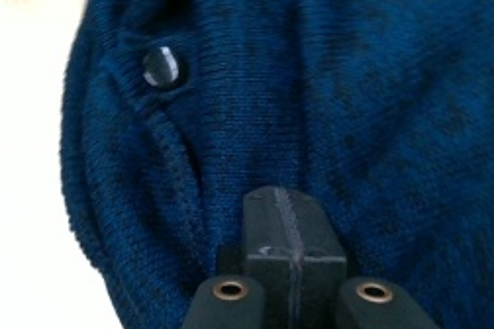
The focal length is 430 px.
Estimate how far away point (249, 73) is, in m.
0.12
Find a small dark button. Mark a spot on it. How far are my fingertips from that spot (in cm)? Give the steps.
Where the fingertips would meet: at (268, 214), depth ≈ 11.2 cm
Small dark button: at (157, 65), depth ≈ 13.7 cm
Forward = object depth - fingertip depth = 13.7 - 11.2 = 2.5 cm
Right of the fingertips ≈ -3.4 cm
Down from the fingertips ≈ -4.7 cm
Straight-line distance = √(forward² + right² + down²) = √(2.5² + (-3.4)² + (-4.7)²) = 6.3 cm
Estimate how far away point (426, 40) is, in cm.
13.8
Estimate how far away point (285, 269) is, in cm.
7.6
